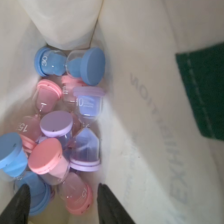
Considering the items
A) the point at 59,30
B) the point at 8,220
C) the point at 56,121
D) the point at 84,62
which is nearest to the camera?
the point at 8,220

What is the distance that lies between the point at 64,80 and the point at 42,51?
0.170ft

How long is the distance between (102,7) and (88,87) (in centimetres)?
7.9

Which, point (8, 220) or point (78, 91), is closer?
point (8, 220)

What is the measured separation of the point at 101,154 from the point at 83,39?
13.3 centimetres

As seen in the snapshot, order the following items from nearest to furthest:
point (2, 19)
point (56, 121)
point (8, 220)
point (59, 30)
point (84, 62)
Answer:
1. point (8, 220)
2. point (2, 19)
3. point (59, 30)
4. point (84, 62)
5. point (56, 121)

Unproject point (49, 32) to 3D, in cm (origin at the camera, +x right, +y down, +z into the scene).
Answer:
(-6.6, -7.9, 14.5)

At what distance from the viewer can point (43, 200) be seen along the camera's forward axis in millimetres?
168

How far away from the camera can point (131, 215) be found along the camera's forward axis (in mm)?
139

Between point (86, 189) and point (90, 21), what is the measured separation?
0.586ft

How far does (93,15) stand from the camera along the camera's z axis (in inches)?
5.39

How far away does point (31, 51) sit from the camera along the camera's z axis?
17.8cm

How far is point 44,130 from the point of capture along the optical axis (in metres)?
0.171

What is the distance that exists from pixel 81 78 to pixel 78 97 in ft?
0.076

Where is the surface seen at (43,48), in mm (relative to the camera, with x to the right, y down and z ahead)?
(-99, -87, 198)

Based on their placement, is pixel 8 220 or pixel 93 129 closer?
pixel 8 220

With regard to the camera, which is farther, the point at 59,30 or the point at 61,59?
the point at 61,59

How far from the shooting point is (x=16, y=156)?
133 mm

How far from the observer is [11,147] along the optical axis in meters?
0.131

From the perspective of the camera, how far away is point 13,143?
136 mm

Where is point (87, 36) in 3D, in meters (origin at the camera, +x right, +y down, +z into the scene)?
(-0.030, -0.084, 0.174)

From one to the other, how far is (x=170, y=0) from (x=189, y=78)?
30 mm

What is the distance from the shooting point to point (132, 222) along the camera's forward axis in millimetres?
70
